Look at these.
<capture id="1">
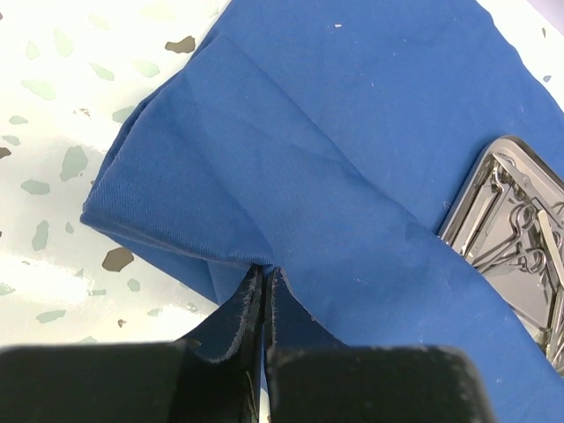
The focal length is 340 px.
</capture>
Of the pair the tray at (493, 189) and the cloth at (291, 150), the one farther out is the tray.
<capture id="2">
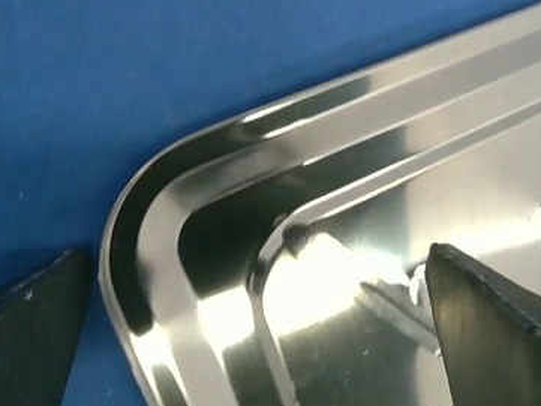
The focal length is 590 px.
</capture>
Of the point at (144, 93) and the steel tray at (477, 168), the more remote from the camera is the steel tray at (477, 168).
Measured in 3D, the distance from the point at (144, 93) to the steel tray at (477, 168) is 0.112 metres.
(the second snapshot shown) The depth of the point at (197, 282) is 0.163 metres.
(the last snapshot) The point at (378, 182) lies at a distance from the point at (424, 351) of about 0.063 metres.
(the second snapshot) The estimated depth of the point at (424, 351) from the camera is 0.200 metres.
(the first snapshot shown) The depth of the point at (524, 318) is 0.342 metres.
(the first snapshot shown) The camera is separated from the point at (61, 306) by 0.208 metres.
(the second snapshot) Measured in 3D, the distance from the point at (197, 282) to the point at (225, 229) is 0.016 metres.
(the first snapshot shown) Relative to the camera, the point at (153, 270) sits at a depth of 0.224 metres.
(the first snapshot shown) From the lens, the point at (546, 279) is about 0.347 metres away.
